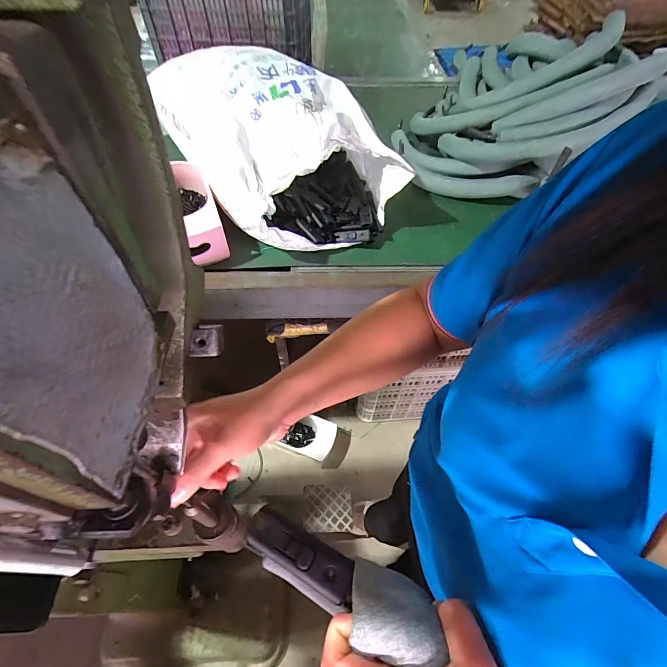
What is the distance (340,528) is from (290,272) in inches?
31.89

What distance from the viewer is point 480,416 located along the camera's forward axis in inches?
9.48

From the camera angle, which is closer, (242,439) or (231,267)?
(242,439)

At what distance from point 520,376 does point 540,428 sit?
3.3cm

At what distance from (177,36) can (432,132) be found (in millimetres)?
1194

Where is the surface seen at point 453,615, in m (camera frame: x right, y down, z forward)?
(0.076, 0.180, 0.229)

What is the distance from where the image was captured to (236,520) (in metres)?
0.403

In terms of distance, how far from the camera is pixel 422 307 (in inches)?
15.29

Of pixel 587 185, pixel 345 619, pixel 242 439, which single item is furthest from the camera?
pixel 242 439

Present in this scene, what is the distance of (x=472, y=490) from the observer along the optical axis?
246 millimetres

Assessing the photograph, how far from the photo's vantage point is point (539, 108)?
852mm

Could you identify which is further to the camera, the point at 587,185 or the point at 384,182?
the point at 384,182

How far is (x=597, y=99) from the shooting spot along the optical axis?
2.617ft

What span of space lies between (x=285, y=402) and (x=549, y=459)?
0.671ft

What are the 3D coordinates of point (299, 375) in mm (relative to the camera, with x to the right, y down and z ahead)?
(-32, 39, 336)

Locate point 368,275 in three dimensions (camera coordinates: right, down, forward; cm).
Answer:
(7.6, -12.5, 77.2)

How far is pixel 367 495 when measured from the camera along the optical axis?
129.1 cm

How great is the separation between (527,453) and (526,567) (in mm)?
66

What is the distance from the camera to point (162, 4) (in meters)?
1.379

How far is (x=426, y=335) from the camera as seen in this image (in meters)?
0.385

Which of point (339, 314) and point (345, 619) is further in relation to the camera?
point (339, 314)

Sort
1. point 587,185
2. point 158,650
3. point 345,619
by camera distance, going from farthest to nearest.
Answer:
point 158,650 > point 345,619 > point 587,185
